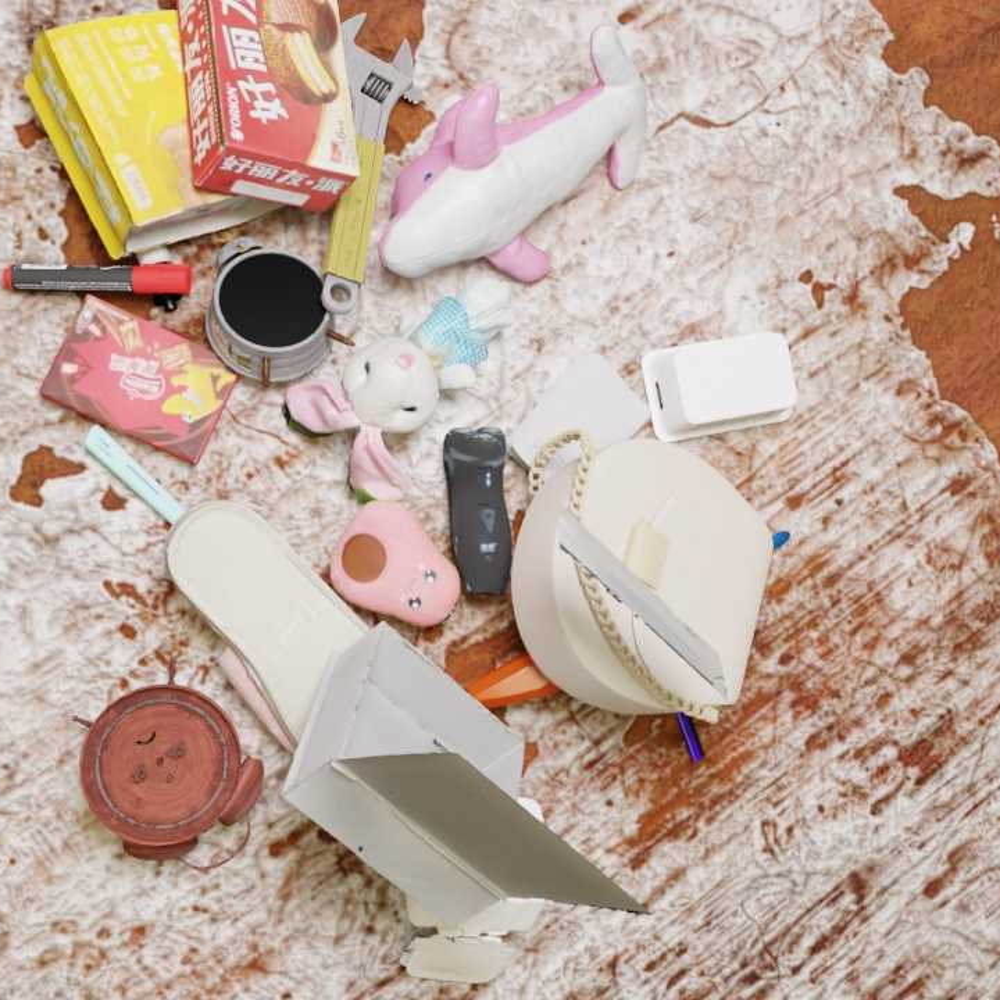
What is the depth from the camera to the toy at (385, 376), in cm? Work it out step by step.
Opposite edges: (289, 420), (510, 291)
Actual span parallel to the image plane: about 20.4 cm
Span in the image = sqrt((510 - 289)^2 + (420 - 291)^2) = 256 px
Focal length: about 1270 px
Distance = focal length * actual span / span in the image = 1270 * 20.4 / 256 = 101.2 cm
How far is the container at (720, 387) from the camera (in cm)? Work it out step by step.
Opposite edges: (646, 399), (793, 371)
Actual span parallel to the image plane: about 12.8 cm
Span in the image = sqrt((793 - 646)^2 + (399 - 371)^2) = 150 px
Distance = focal length * actual span / span in the image = 1270 * 12.8 / 150 = 108.4 cm
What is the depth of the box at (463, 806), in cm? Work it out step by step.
Opposite edges: (332, 661), (644, 911)
Actual span parallel to the image plane: about 26.2 cm
Span in the image = sqrt((644 - 332)^2 + (911 - 661)^2) = 400 px
Distance = focal length * actual span / span in the image = 1270 * 26.2 / 400 = 83.2 cm
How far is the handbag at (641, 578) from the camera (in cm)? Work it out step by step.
Opposite edges: (641, 438), (641, 715)
Actual span parallel to the image plane: about 22.2 cm
Span in the image = 715 - 438 = 277 px
Distance = focal length * actual span / span in the image = 1270 * 22.2 / 277 = 101.8 cm
